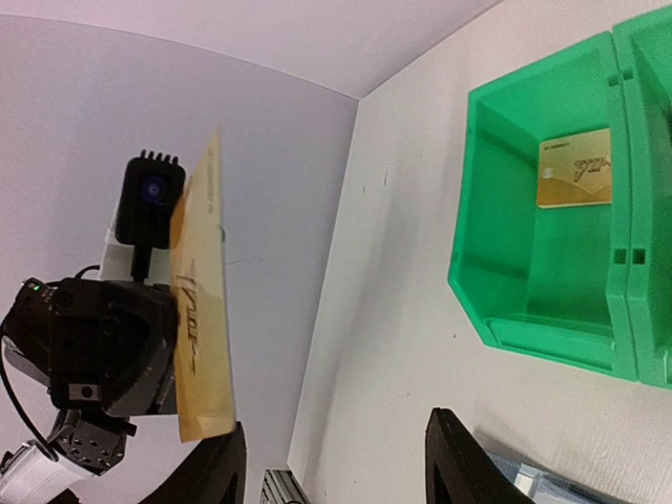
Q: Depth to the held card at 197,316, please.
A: roughly 0.086 meters
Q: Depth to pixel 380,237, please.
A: roughly 0.477 meters
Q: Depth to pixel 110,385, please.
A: roughly 0.133 meters
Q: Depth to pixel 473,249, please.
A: roughly 0.222 meters
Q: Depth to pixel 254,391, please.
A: roughly 0.593 meters
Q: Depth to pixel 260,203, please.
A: roughly 0.604 meters
